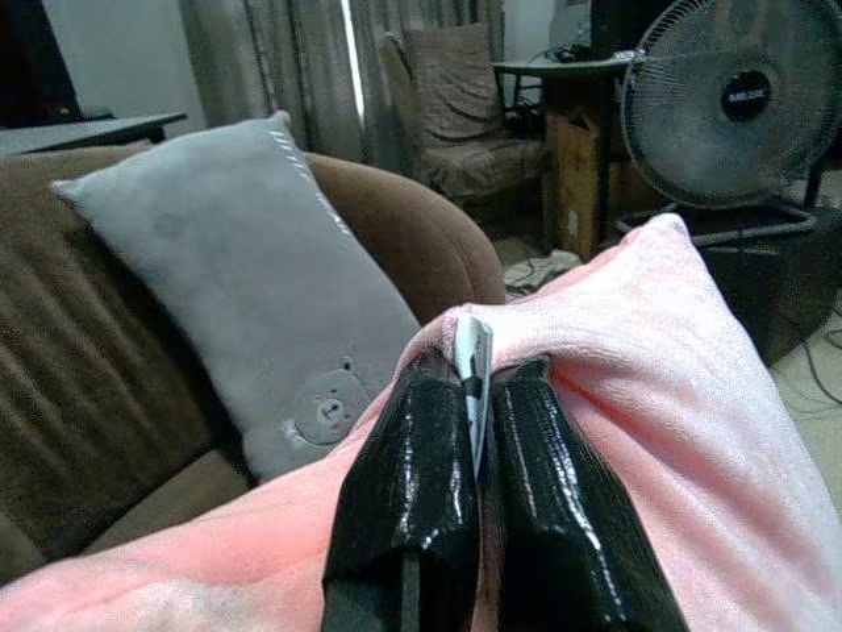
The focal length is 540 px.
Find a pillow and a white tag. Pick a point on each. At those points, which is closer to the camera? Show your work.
Pillow: pixel (220, 217), depth ≈ 55.0 cm
White tag: pixel (471, 342), depth ≈ 9.0 cm
Compare the depths: 9.0 < 55.0
Closer to the camera: white tag
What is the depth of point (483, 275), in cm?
74.5
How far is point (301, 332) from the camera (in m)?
0.556
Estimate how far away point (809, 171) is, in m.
1.241
